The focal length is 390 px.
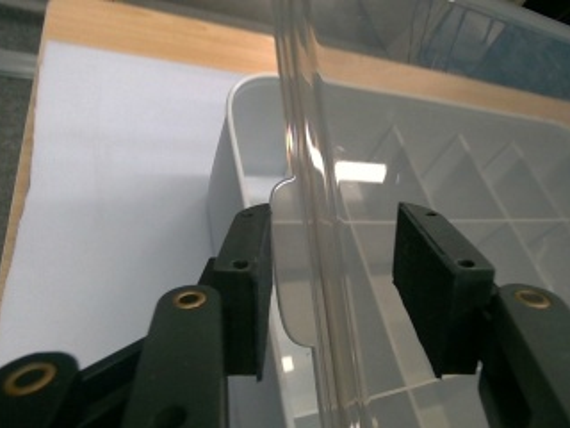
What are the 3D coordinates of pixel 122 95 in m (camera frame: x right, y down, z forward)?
(-0.112, -0.082, 0.268)

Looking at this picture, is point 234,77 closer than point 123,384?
No

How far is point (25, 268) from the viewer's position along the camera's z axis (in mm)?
186

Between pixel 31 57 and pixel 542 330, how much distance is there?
1.294 metres

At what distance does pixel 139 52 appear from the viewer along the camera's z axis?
32.3cm

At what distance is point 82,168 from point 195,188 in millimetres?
65

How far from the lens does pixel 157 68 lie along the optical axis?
0.295 meters

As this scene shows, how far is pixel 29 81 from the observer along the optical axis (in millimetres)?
1022

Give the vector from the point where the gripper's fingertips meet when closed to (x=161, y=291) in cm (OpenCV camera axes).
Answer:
(-7.7, 3.3, 8.9)

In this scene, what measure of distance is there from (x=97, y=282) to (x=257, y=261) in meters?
0.148

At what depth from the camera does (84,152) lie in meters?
0.233

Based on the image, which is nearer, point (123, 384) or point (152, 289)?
point (123, 384)

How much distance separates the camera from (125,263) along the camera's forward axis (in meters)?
0.204

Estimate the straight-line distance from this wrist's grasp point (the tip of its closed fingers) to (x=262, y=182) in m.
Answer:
0.150

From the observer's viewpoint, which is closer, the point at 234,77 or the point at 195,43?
the point at 234,77

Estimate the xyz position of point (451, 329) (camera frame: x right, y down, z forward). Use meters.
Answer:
(0.033, 0.022, 0.074)

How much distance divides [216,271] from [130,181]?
7.11 inches

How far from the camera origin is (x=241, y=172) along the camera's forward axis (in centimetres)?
15.9

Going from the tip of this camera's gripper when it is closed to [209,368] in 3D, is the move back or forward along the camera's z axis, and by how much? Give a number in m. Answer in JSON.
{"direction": "back", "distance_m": 0.061}

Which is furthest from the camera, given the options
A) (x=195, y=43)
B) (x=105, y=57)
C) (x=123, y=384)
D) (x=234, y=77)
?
(x=195, y=43)

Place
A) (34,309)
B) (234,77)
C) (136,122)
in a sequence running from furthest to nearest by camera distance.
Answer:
1. (234,77)
2. (136,122)
3. (34,309)

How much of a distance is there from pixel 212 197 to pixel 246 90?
60mm

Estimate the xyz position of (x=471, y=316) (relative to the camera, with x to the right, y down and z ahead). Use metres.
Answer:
(0.036, 0.020, 0.074)

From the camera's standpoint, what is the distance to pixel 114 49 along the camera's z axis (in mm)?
315

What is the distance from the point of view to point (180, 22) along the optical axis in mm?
367

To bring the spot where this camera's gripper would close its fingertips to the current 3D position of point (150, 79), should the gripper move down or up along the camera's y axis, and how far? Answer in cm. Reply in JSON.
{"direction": "up", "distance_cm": 10.7}

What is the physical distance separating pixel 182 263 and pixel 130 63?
6.61 inches
